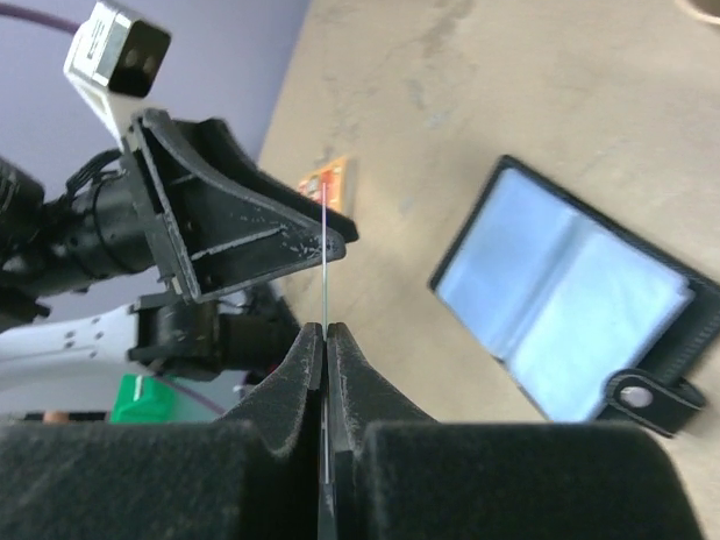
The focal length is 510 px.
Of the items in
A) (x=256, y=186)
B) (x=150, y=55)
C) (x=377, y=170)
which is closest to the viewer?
(x=150, y=55)

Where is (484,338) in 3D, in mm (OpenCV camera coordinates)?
(76, 42, 316)

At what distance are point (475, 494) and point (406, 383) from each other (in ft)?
1.181

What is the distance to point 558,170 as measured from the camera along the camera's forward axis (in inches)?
11.65

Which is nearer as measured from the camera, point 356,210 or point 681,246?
point 681,246

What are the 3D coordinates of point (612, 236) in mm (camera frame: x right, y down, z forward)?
(124, -16, 255)

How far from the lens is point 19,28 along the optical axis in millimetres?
537

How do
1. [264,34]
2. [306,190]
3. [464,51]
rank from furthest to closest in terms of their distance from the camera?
[264,34] > [306,190] > [464,51]

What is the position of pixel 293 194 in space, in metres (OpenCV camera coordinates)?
(-0.042, -0.047, 0.318)

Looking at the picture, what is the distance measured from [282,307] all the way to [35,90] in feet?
1.281

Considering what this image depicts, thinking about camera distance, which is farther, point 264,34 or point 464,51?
point 264,34

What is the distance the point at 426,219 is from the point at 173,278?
0.653 feet

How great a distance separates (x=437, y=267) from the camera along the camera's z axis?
363 millimetres

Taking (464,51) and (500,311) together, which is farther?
(464,51)

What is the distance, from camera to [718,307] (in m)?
0.218

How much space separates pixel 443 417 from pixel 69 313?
2.093 ft

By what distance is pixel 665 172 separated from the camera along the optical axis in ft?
0.811

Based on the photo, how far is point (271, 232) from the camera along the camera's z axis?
0.261 m

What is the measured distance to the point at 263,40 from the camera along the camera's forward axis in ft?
2.138

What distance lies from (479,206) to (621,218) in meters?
0.094

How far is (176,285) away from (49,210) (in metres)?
0.092

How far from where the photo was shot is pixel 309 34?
0.602 meters

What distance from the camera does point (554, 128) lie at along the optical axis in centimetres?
30.3
